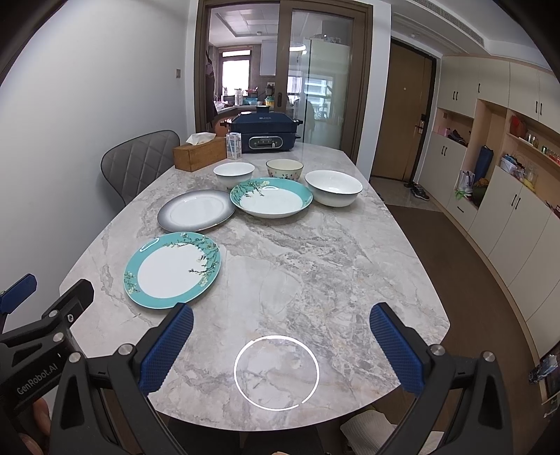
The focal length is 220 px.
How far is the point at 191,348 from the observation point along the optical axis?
24.5 centimetres

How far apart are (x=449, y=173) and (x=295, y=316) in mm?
3179

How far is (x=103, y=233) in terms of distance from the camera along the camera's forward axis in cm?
43.0

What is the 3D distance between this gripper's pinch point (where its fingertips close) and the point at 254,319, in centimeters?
18.1

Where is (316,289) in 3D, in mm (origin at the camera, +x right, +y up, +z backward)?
(58, -76, -337)

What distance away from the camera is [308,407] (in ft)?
0.639

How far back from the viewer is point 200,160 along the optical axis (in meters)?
0.752

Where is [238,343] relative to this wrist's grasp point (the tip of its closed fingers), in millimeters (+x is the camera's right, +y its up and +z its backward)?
(-57, -98, -130)

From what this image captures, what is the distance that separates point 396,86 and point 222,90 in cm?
343.1

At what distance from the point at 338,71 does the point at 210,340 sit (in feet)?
7.711

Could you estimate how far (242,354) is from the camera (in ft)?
0.812

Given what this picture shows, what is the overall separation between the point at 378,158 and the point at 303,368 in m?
3.412

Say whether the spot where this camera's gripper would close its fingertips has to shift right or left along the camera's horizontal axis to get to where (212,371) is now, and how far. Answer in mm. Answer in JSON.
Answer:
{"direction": "left", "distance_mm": 86}

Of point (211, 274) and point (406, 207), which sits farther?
point (406, 207)

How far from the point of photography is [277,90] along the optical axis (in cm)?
159.0

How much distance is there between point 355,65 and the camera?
4.638 ft

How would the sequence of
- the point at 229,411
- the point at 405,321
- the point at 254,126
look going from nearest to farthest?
the point at 229,411 < the point at 405,321 < the point at 254,126

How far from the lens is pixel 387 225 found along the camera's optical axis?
502 mm

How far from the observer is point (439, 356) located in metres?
0.056

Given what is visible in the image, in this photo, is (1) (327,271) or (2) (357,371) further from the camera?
(1) (327,271)

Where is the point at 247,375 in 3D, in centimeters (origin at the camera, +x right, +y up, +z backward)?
(-4.0, -16.2, -22.5)

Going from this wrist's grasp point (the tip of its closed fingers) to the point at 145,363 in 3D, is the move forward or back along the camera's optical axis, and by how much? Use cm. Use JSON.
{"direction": "back", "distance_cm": 7.0}

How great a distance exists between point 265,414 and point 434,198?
343.4 centimetres

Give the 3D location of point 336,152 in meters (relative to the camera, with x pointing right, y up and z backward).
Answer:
(0.298, 0.481, -1.046)

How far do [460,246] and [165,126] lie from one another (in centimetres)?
308.6

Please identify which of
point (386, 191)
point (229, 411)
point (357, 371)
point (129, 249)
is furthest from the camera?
point (386, 191)

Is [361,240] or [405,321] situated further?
[361,240]
